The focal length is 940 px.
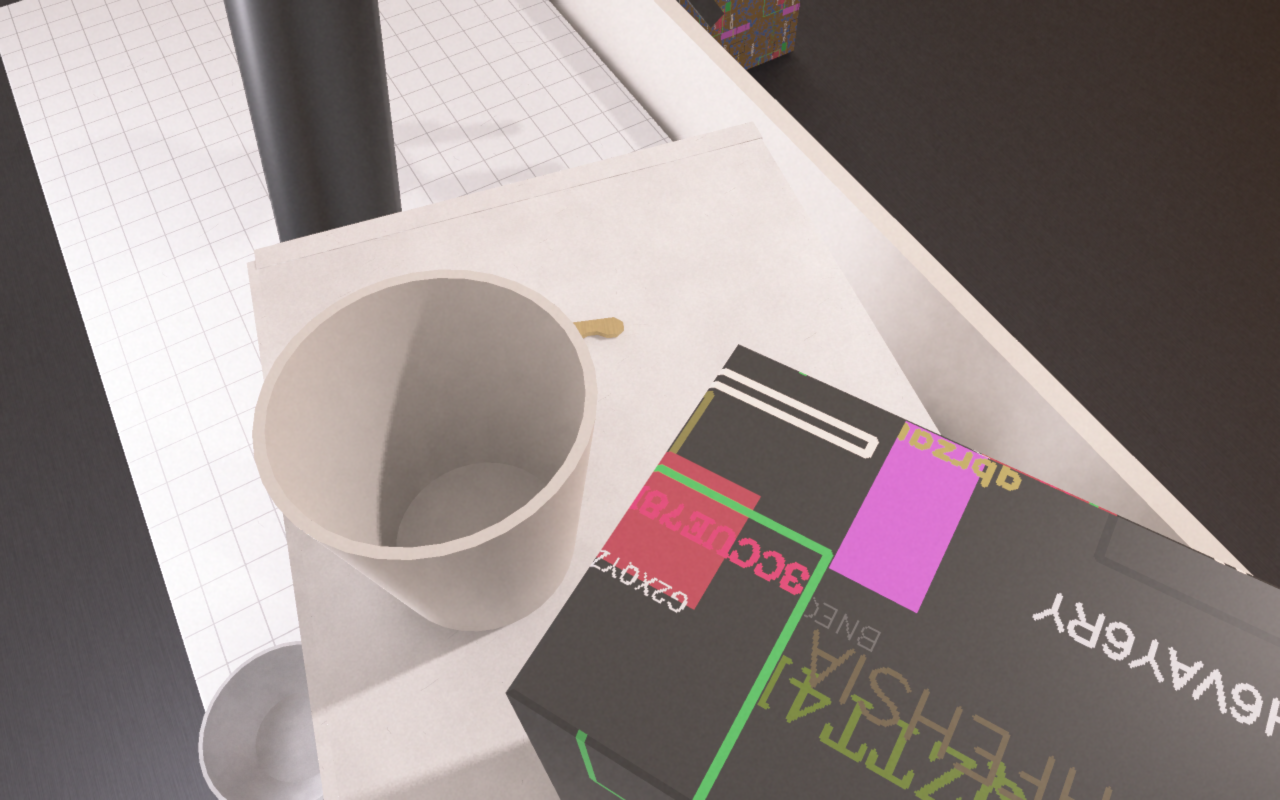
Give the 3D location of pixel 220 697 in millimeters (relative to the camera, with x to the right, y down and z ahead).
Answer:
(-322, 229, 725)

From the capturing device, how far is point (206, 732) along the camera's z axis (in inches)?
27.98

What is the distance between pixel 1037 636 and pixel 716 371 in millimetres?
225

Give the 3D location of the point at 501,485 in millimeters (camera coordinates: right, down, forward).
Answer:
(-45, 28, 307)

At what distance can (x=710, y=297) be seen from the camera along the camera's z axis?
1.155ft

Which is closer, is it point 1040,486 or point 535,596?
point 1040,486

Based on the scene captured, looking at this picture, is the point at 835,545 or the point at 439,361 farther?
the point at 439,361

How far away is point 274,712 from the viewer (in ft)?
2.45

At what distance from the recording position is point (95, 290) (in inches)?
39.29

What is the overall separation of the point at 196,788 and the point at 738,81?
4.044 ft

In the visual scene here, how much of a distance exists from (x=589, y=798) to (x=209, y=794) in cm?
146.2

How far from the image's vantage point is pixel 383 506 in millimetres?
289

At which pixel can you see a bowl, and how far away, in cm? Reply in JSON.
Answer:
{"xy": [262, 731], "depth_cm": 73.9}

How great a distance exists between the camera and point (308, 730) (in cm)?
73.8

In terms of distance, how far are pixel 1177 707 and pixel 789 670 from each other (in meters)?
0.04

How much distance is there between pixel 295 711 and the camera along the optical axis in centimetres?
74.7

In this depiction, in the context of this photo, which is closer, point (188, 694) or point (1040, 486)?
point (1040, 486)

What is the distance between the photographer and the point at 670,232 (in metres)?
0.37
